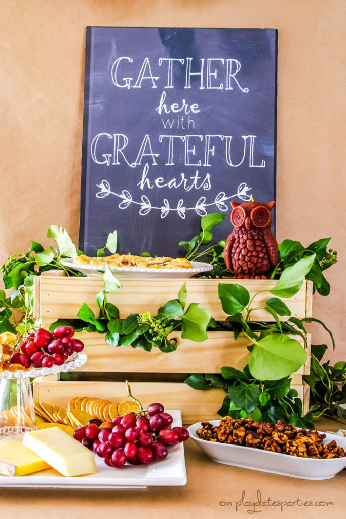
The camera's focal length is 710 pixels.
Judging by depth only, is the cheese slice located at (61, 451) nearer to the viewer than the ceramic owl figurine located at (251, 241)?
yes
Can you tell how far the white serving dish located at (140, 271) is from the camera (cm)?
116.4 cm
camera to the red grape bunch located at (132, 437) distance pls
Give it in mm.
978 mm
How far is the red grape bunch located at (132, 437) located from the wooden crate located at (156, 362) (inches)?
7.9 in
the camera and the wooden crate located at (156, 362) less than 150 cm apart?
yes
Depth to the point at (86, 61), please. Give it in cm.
149.4 cm
